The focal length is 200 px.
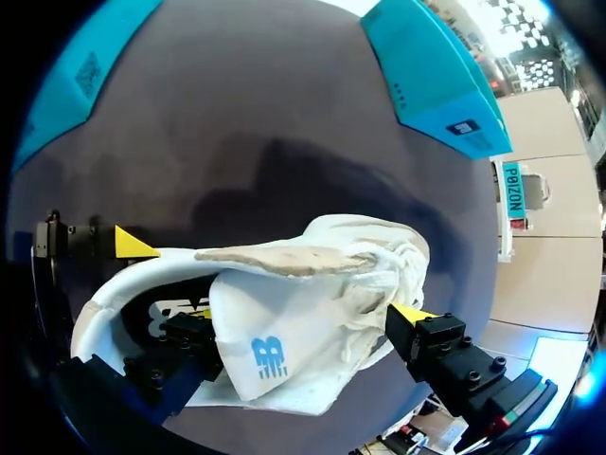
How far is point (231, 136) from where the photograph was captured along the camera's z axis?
0.151 metres

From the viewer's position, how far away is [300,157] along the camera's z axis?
0.595 ft

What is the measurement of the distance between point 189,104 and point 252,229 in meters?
0.138

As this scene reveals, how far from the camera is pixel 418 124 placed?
0.812 ft

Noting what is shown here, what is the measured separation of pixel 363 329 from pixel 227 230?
4.94 inches

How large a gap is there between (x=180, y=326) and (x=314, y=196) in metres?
0.156

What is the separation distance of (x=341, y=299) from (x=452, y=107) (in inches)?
10.80

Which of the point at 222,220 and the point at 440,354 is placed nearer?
the point at 440,354

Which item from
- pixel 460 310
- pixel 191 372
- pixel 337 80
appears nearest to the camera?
pixel 191 372

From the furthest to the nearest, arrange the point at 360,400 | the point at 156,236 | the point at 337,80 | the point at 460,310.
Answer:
the point at 460,310
the point at 360,400
the point at 337,80
the point at 156,236

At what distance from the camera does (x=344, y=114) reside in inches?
8.05

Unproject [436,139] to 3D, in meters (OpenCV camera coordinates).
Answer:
(0.230, -0.177, 0.300)

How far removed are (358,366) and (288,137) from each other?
0.191 metres

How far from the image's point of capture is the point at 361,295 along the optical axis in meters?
0.105

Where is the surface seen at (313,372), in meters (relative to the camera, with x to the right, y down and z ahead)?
(-0.001, 0.067, 0.079)

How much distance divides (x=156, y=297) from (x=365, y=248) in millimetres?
129

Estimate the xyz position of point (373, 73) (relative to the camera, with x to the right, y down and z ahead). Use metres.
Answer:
(0.090, -0.252, 0.232)

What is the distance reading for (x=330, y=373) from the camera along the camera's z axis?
8.0 centimetres

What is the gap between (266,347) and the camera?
0.065 m

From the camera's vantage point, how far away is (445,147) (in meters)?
0.320

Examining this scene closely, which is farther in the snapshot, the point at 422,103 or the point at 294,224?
the point at 422,103

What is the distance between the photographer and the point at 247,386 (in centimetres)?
5.6

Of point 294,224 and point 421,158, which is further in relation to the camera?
point 421,158
